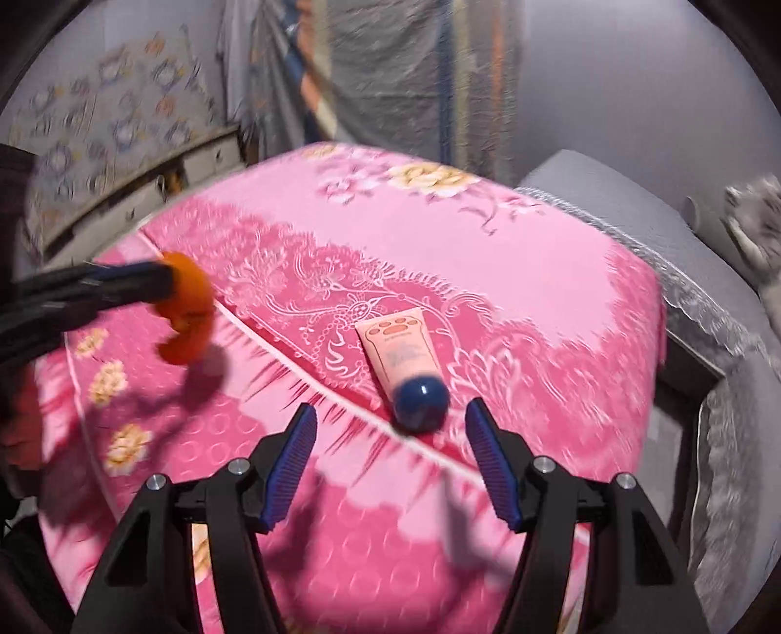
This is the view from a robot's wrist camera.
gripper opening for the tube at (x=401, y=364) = 3.7 centimeters
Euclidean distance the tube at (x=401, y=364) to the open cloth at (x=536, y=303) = 13.9 centimeters
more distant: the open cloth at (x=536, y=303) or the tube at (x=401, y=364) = the open cloth
